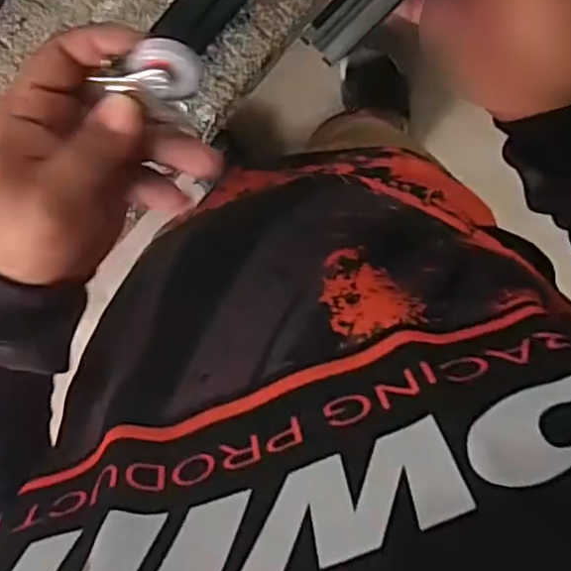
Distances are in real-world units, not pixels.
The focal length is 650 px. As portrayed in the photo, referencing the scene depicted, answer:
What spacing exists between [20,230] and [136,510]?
117 mm

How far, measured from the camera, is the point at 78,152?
10.32 inches

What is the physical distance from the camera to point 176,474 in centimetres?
25.9

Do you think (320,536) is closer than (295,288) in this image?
Yes

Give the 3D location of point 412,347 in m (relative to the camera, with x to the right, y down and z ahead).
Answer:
(0.043, 0.019, 0.263)

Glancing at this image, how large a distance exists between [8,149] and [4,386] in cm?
14.5

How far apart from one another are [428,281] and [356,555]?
0.428ft

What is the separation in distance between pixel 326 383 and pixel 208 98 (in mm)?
336

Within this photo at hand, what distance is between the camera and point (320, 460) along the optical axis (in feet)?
0.796

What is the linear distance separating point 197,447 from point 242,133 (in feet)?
4.007

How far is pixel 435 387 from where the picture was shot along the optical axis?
0.804ft

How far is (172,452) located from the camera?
10.44 inches

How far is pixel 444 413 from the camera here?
0.235m

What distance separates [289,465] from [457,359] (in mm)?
68

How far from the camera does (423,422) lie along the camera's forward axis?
0.778 feet

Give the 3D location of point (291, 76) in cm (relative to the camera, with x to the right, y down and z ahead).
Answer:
(1.4, -44.9, 136.8)

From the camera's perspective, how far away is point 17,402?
0.359m

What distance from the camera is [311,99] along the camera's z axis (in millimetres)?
1392

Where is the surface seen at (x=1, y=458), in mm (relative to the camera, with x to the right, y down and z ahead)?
(-153, 91, 354)
